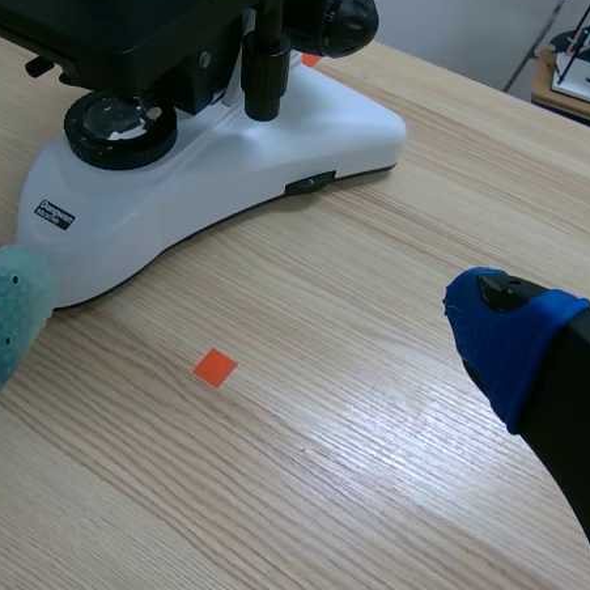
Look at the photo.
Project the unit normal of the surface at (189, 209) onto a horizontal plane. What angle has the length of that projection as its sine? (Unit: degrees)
87 degrees.
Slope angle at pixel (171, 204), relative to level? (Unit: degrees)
82 degrees.
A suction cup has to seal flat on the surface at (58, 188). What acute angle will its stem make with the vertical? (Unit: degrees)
23 degrees.
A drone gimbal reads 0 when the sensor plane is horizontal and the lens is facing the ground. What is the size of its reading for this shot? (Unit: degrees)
33 degrees.
